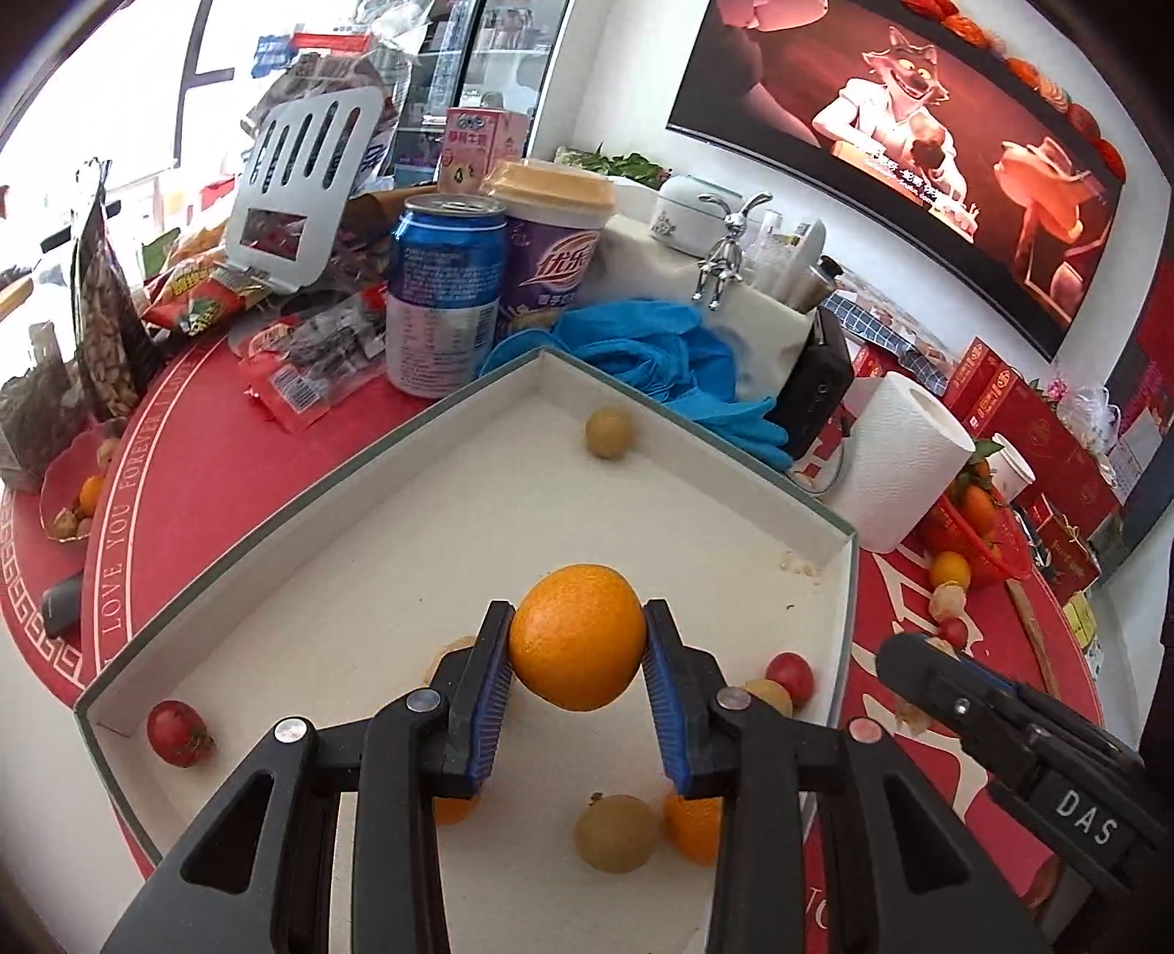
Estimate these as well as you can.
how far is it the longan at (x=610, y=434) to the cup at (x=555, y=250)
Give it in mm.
~110 millimeters
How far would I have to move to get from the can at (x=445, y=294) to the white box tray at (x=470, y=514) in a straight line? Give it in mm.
~109 millimeters
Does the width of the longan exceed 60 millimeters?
no
